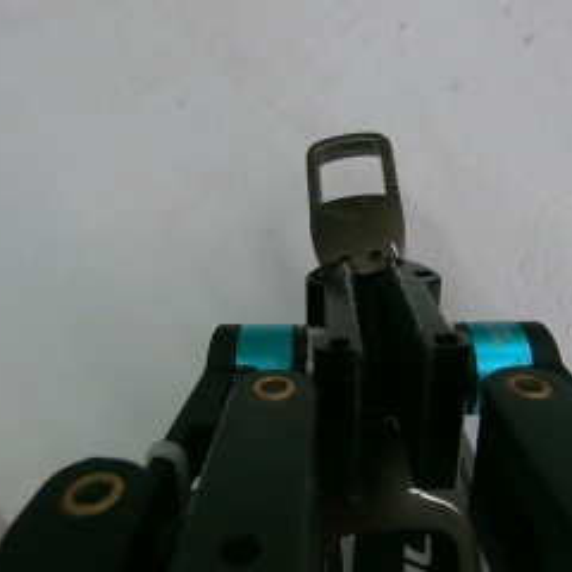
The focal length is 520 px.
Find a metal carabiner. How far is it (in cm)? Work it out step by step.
Pixel: (353, 201)
Edges: (350, 134), (361, 269)
Span in pixels = √((361 − 350)² + (269 − 134)²) = 135 px
Real span ≈ 3.4 cm
Depth = focal length × real span ÷ span in pixels = 520 × 3.4 ÷ 135 = 13.1 cm
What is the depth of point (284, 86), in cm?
17.6
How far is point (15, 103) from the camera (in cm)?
18.6
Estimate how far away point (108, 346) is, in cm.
15.4
